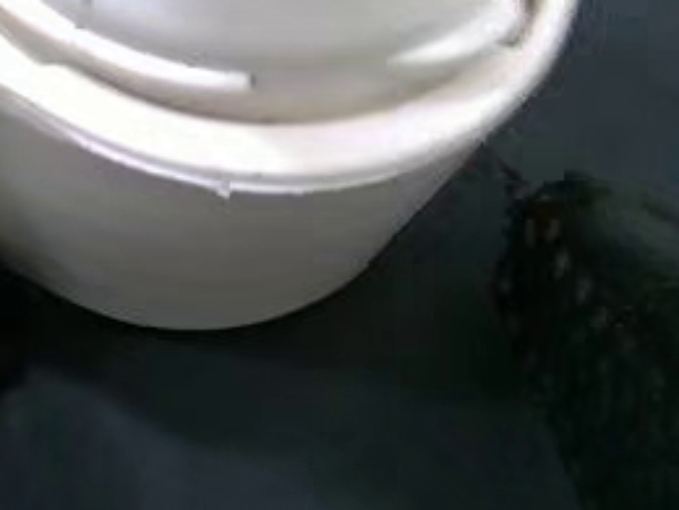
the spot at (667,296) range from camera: 8 cm
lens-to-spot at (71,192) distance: 7 cm
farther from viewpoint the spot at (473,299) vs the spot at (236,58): the spot at (473,299)
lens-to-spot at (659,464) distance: 7 cm
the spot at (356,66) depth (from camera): 7 cm
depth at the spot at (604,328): 8 cm
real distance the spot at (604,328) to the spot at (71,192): 4 cm
